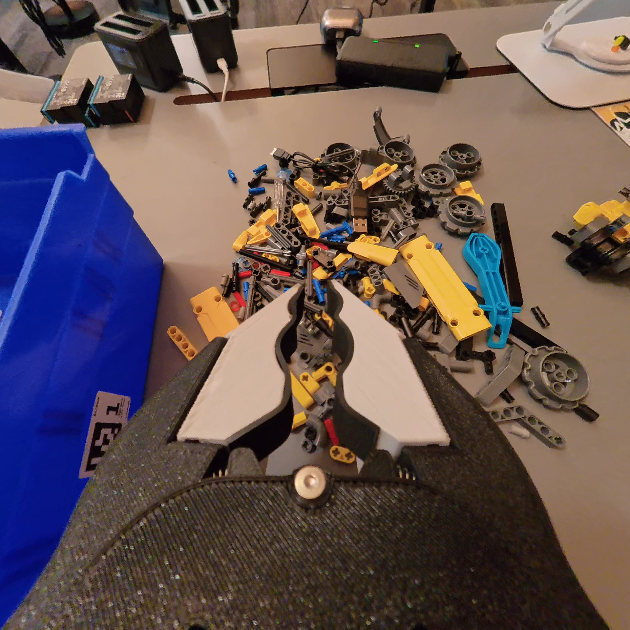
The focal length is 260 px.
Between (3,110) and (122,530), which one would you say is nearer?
(122,530)

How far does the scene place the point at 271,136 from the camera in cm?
29.2

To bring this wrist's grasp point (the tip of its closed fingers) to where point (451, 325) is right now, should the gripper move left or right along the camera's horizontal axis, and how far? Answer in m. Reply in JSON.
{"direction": "right", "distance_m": 0.095}

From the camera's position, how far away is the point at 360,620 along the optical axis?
37 mm

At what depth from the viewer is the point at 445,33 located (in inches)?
14.76

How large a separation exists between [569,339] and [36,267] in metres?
0.310

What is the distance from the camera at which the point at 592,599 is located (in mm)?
136

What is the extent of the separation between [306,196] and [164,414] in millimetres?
234

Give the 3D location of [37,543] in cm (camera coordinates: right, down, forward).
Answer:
(-10.6, 8.7, 10.1)

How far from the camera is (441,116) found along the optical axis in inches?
11.78

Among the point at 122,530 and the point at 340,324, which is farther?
the point at 340,324

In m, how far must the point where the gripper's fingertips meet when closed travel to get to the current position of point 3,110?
0.528

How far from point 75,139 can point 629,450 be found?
36.6 centimetres

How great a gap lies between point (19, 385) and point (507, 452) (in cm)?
15.6

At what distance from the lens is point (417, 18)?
1.293 feet

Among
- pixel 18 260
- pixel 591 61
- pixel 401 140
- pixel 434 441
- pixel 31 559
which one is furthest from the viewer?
pixel 591 61

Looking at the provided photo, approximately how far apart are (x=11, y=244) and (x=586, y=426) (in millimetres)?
415

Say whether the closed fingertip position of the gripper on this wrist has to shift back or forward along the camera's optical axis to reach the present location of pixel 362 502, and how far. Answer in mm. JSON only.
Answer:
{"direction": "back", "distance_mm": 103}

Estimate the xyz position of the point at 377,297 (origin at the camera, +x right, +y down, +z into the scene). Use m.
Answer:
(0.048, -0.014, 0.201)

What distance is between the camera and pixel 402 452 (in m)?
0.062

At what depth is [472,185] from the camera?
0.839ft

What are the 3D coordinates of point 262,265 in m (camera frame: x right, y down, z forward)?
(-0.044, -0.041, 0.220)

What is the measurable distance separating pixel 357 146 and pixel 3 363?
0.313m

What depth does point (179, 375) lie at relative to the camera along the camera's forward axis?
8.1 cm

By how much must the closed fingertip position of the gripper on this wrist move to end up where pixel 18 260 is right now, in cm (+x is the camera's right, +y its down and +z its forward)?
(-23.2, -2.9, 5.5)

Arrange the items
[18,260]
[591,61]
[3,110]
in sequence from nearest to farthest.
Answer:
[18,260] < [591,61] < [3,110]

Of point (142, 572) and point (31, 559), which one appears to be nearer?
point (142, 572)
